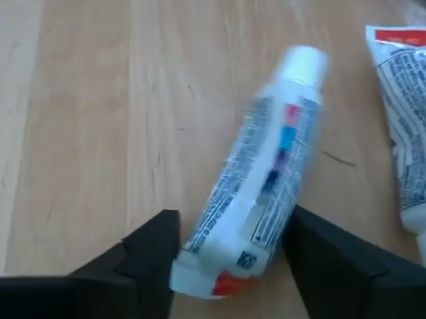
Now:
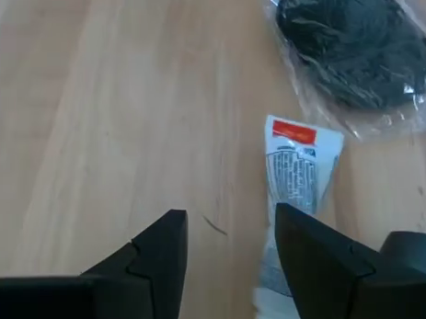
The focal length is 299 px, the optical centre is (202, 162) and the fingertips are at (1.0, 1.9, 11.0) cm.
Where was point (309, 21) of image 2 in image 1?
out of view
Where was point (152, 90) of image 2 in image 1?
[223, 32]
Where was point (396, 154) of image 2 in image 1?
out of view
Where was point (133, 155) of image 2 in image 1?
[224, 102]
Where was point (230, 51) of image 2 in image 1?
out of view
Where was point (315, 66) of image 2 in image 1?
out of view
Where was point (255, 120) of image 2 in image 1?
[347, 38]
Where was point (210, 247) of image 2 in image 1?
[340, 181]
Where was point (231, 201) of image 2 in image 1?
[348, 129]
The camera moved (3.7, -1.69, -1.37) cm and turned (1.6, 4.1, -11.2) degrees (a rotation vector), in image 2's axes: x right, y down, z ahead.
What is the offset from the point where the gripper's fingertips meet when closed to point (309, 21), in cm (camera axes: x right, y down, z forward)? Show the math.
Match in image 1: out of view, so can't triangulate
Depth by eye ≈ 16.4 cm
Right of the camera = (x − centre x) × depth / focal length = (309 − 202) × 16.4 / 299 = 5.9 cm
Down from the camera = (y − centre y) × depth / focal length = (21 − 162) × 16.4 / 299 = -7.7 cm
From the fingertips = (right, down, depth) − fingertips = (5.9, -7.7, 16.4) − (1.0, 1.9, 11.0) = (4.9, -9.6, 5.4) cm
Between the fingers? no
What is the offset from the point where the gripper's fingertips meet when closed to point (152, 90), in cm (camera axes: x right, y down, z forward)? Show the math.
Match in image 1: (223, 32)
Lens distortion: small
Corrected for the turn = (223, 32) rotated by (-1.6, -4.1, 11.2) degrees = (225, 47)
Parallax in x = 225 − 152 = 73 px
Pixels from centre = 225 − 202 = 23 px
Depth = (focal length × move right − pixels from centre × move ahead) / parallax = (299 × 3.7 − 23 × (-1.37)) / 73 = (1106.3 − (-31.51)) / 73 = 1137.81 / 73 = 15.6 cm
Right of the camera = (x − centre x) × depth / focal length = (152 − 202) × 15.6 / 299 = -2.6 cm
Down from the camera = (y − centre y) × depth / focal length = (90 − 162) × 15.6 / 299 = -3.8 cm
From the fingertips = (right, down, depth) − fingertips = (-2.6, -3.8, 15.6) − (1.0, 1.9, 11.0) = (-3.6, -5.7, 4.6) cm
Between the fingers? no
